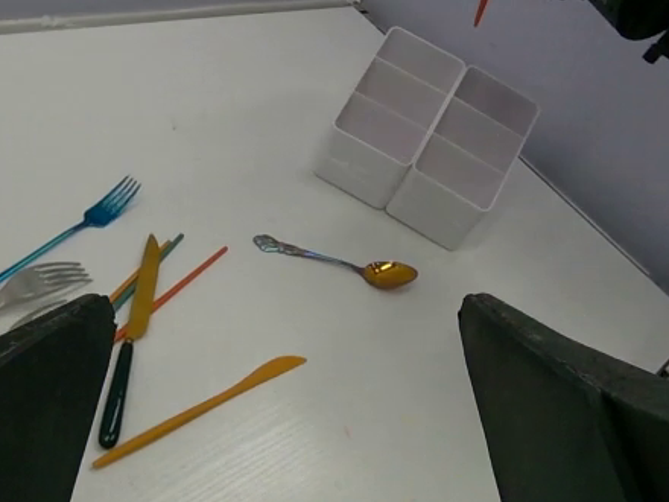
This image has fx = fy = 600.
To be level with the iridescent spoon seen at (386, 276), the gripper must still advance 25.9 centimeters.
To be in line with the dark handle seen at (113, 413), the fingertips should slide 13.1 centimeters left.
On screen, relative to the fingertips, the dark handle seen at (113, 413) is lower.
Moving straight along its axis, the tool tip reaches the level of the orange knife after 17.3 centimeters.
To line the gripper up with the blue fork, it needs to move 16.9 centimeters left.
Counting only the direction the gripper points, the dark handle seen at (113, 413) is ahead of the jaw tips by 8.7 centimeters.
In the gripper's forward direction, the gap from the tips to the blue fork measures 29.8 centimeters.
